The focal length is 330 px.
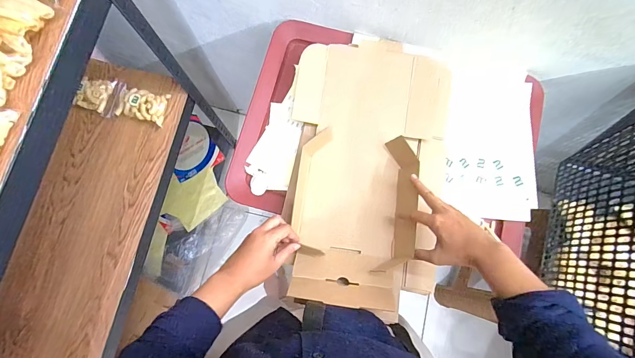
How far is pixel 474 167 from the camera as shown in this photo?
59.8cm

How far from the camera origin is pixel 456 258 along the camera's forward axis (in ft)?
1.414

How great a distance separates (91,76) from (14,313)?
0.572 meters

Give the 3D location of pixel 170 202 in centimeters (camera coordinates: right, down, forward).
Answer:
(-50.4, 8.0, 112.4)

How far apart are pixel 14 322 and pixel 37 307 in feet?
0.173

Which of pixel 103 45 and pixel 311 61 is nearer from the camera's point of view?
pixel 311 61

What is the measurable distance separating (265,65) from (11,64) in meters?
0.363

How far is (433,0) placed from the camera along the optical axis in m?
0.505

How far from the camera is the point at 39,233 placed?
0.752 meters

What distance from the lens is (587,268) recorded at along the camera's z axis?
55.9 cm

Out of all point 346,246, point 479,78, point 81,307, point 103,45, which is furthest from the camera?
point 103,45

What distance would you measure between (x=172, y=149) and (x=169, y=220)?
0.423 meters

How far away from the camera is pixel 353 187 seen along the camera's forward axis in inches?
22.68

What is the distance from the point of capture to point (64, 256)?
2.436 ft

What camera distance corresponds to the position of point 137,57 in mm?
1057

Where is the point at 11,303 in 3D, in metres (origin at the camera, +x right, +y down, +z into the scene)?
(-0.672, 0.273, 0.721)

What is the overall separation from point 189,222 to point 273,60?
2.289 feet

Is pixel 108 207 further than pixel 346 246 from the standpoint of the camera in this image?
Yes

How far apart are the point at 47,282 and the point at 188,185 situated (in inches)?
18.82

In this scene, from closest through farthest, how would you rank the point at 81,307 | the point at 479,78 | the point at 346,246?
1. the point at 346,246
2. the point at 479,78
3. the point at 81,307

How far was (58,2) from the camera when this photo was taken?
42.8 centimetres

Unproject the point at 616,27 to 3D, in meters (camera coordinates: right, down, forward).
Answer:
(0.429, -0.217, 0.470)

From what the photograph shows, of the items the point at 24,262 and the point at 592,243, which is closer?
the point at 592,243
